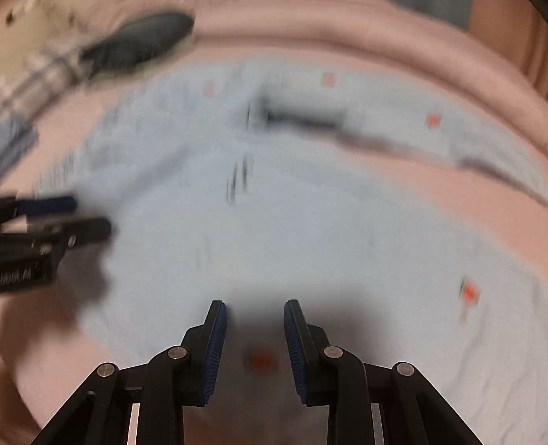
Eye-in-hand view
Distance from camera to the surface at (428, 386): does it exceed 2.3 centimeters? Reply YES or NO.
YES
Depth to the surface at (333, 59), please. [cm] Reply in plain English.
The surface at (333, 59) has a depth from the camera of 33.1 centimeters.
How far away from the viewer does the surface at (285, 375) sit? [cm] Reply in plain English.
The distance from the camera to the surface at (285, 375) is 10.4 centimeters.
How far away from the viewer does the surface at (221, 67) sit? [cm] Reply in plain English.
From the viewpoint of this photo, the surface at (221, 67) is 32.4 centimeters away.
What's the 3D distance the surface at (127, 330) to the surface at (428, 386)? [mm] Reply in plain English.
Between the surface at (127, 330) and the surface at (428, 386), the distance is 148 millimeters.
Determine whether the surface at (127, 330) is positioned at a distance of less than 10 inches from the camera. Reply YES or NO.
YES
